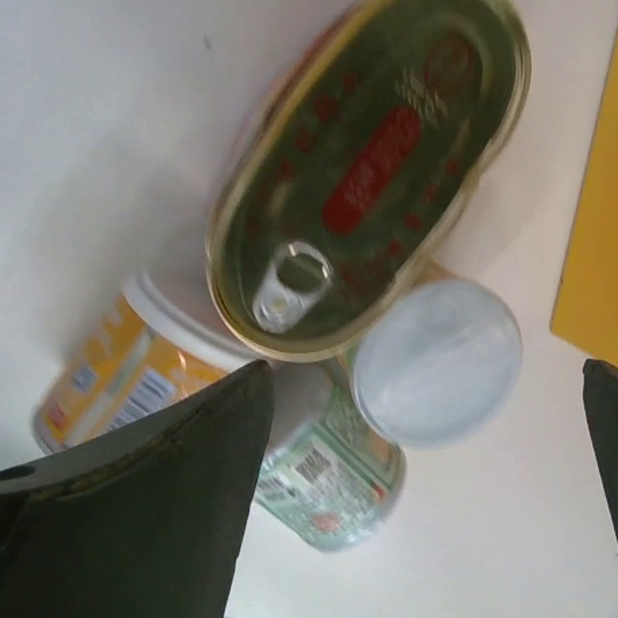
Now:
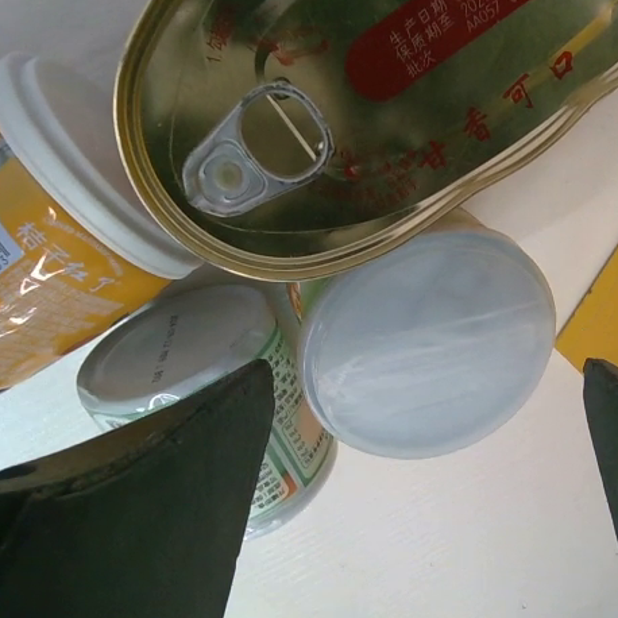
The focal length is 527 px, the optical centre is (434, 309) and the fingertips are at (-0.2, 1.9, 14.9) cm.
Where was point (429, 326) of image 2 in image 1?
[430, 351]
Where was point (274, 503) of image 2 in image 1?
[373, 508]
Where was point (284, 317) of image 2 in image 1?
[338, 377]
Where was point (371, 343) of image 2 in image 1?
[396, 374]
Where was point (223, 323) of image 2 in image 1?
[299, 393]
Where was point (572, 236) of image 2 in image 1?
[530, 246]
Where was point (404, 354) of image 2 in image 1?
[419, 374]
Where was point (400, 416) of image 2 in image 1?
[433, 415]
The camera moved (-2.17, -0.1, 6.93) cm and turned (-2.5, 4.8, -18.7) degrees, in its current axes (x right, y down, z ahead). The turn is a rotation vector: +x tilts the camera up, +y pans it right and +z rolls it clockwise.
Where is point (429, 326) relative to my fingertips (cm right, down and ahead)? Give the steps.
In image 1: (430, 351)
Lens distortion: small
Without the rotation = (430, 351) rotated by (2.5, -4.8, 18.7) degrees = (377, 318)
Parallax in x = 377 - 429 = -52 px
Pixels from centre = 377 - 434 = -57 px
Depth = (focal length · move right - pixels from centre · move ahead) / parallax = (527 · (-2.17) - (-57) · 6.93) / (-52) = (-1143.59 - (-395.01)) / (-52) = -748.58 / (-52) = 14.4 cm
Right of the camera = (x - centre x) · depth / focal length = (429 - 434) · 14.4 / 527 = -0.1 cm
Down from the camera = (y - centre y) · depth / focal length = (326 - 309) · 14.4 / 527 = 0.5 cm
From the fingertips = (right, down, depth) - fingertips = (-0.1, 0.5, 14.4) - (-0.2, 1.9, 14.9) = (0.1, -1.4, -0.5) cm
If I closed now, would that point be between the fingertips? maybe
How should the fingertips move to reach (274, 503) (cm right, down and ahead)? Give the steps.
In image 1: (373, 508)
Lens distortion: small
Without the rotation = (373, 508) rotated by (2.5, -4.8, 18.7) degrees = (272, 449)
Parallax in y = 449 - 503 = -54 px
Pixels from centre = 449 - 309 = 140 px
Depth = (focal length · move down - pixels from centre · move ahead) / parallax = (527 · (-0.1) - 140 · 6.93) / (-54) = (-52.7 - 970.2) / (-54) = -1022.9 / (-54) = 18.9 cm
Right of the camera = (x - centre x) · depth / focal length = (274 - 434) · 18.9 / 527 = -5.7 cm
Down from the camera = (y - centre y) · depth / focal length = (503 - 309) · 18.9 / 527 = 7.0 cm
From the fingertips = (right, down, depth) - fingertips = (-5.7, 7.0, 18.9) - (-0.2, 1.9, 14.9) = (-5.5, 5.1, 4.0) cm
If I closed now, would that point be between the fingertips? no
